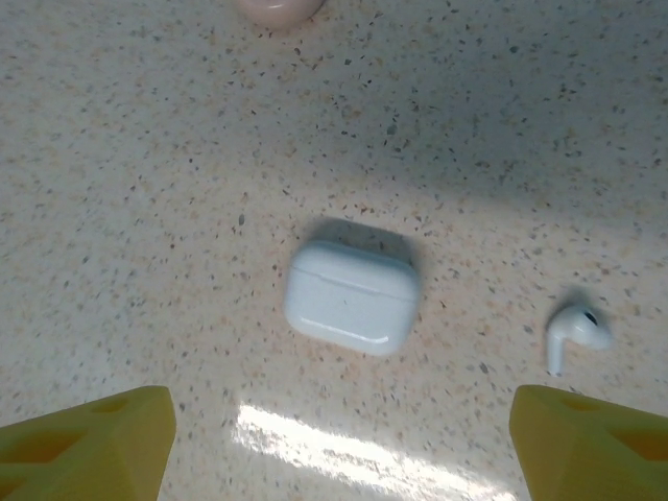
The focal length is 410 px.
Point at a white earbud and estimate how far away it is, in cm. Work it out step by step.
Position in the image: (574, 324)
Endpoints: (547, 350), (600, 320)
Size in the image = √((600 - 547)² + (350 - 320)²) = 61 px
Real size ≈ 2.4 cm
Depth = focal length · real size / size in the image = 410 · 2.4 / 61 = 16.1 cm
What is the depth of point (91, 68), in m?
0.220
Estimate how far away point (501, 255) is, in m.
0.184
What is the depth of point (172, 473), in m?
0.219
